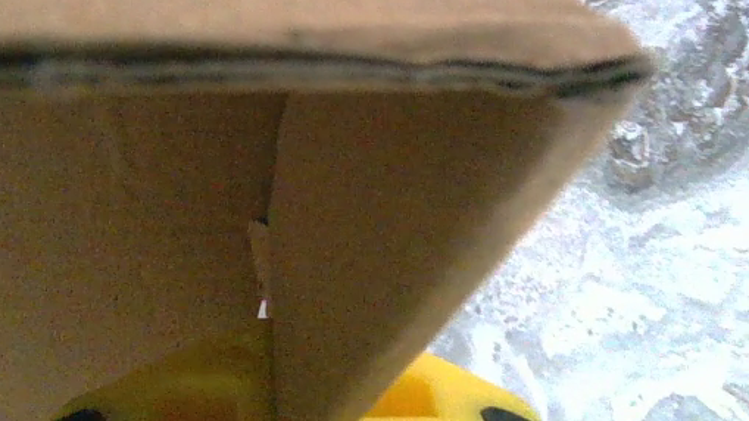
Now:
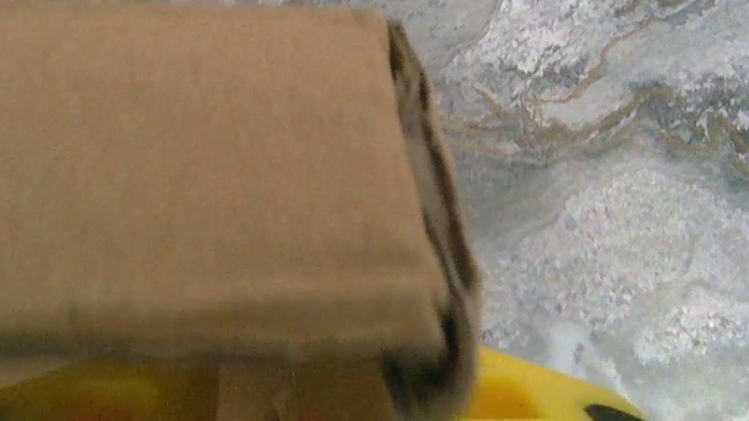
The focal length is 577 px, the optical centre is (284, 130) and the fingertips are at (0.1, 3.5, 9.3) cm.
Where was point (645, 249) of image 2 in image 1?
[547, 249]
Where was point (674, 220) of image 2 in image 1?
[569, 221]
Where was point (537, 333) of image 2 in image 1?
[460, 336]
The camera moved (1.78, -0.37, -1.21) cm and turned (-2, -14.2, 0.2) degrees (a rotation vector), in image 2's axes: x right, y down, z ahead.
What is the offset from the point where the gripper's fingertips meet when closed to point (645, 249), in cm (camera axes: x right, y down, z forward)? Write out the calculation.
In image 1: (547, 249)
Lens distortion: small
Corrected for the turn = (547, 249) rotated by (2, 14.2, -0.2) degrees = (744, 245)
Shift in x = 744 - 645 = 99 px
Pixels from centre = 744 - 284 = 460 px
Depth = (focal length * move right - pixels from centre * move ahead) / shift = (577 * 1.78 - 460 * (-1.21)) / 99 = (1027.06 - (-556.6)) / 99 = 1583.66 / 99 = 16.0 cm
Right of the camera = (x - centre x) * depth / focal length = (645 - 284) * 16.0 / 577 = 10.0 cm
Down from the camera = (y - centre y) * depth / focal length = (249 - 130) * 16.0 / 577 = 3.3 cm
From the fingertips = (right, down, depth) - fingertips = (10.0, 3.3, 16.0) - (0.1, 3.5, 9.3) = (9.9, -0.2, 6.7) cm
If I closed now, would that point be between the fingertips? no
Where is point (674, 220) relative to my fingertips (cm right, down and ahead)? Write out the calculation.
In image 1: (569, 221)
Lens distortion: small
Corrected for the turn = (569, 221) rotated by (2, 14.2, -0.2) degrees = (775, 213)
Shift in x = 775 - 674 = 101 px
Pixels from centre = 775 - 284 = 491 px
Depth = (focal length * move right - pixels from centre * move ahead) / shift = (577 * 1.78 - 491 * (-1.21)) / 101 = (1027.06 - (-594.11)) / 101 = 1621.17 / 101 = 16.1 cm
Right of the camera: about 11.1 cm
Down from the camera: about 2.5 cm
From the fingertips = (right, down, depth) - fingertips = (11.1, 2.5, 16.1) - (0.1, 3.5, 9.3) = (11.0, -1.0, 6.8) cm
If I closed now, would that point be between the fingertips? no
